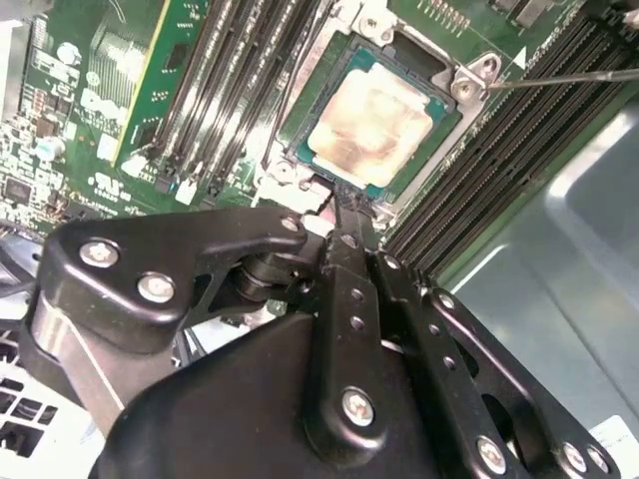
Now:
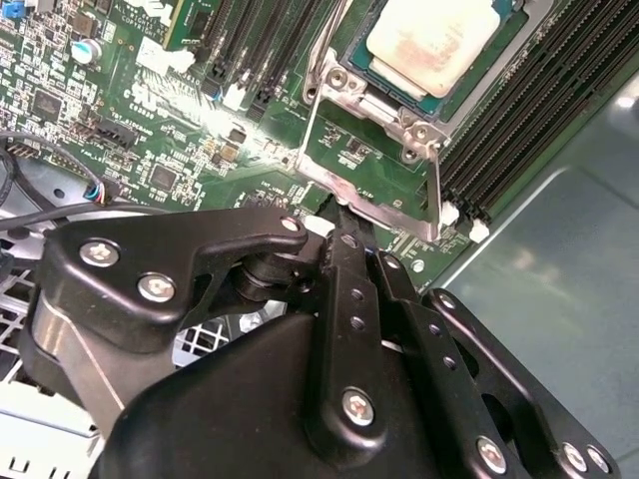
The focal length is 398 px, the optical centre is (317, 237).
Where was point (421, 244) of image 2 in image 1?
hidden
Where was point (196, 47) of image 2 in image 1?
[148, 149]
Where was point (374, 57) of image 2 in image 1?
[317, 154]
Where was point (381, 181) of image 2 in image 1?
hidden
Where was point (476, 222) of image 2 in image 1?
hidden
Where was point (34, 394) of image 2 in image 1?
[10, 458]
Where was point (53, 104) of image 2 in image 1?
[23, 189]
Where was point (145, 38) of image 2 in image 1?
[104, 135]
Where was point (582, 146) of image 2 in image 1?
[522, 225]
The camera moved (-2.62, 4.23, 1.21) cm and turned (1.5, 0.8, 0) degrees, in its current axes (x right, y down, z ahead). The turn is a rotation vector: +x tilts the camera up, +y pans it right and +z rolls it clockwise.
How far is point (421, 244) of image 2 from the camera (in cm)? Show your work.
Match in image 1: hidden, so can't triangulate
Depth ≈ 22.4 cm
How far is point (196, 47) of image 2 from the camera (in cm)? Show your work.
Match in image 1: (148, 149)
Lens distortion: small
Corrected for the turn = (148, 149) rotated by (-1.5, -0.8, 0) degrees = (142, 159)
Parallax in y = 159 - 47 = 112 px
Pixels from centre = 159 - 237 = -78 px
Depth = (focal length * move down - pixels from centre * move ahead) / parallax = (398 * 4.23 - (-78) * 1.21) / 112 = (1683.54 - (-94.38)) / 112 = 1777.92 / 112 = 15.9 cm
